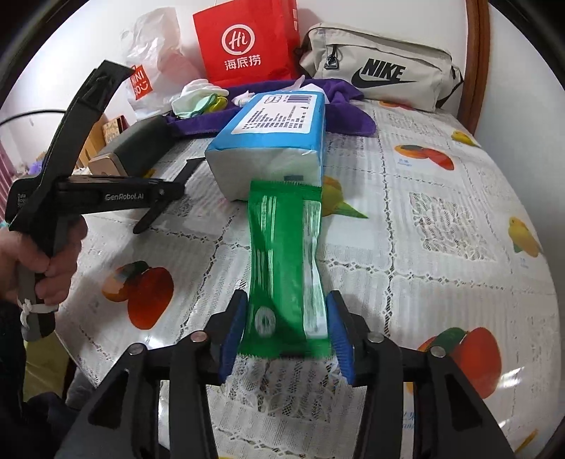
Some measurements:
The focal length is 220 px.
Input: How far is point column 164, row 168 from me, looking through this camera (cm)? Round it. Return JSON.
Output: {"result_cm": 26}
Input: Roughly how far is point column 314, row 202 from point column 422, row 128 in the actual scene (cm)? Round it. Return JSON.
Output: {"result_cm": 30}
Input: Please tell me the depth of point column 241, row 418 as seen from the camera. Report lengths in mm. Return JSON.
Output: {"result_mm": 88}
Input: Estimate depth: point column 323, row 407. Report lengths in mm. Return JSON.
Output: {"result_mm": 90}
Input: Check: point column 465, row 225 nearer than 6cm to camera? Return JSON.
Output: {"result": false}
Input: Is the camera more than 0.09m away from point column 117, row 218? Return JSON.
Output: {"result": true}
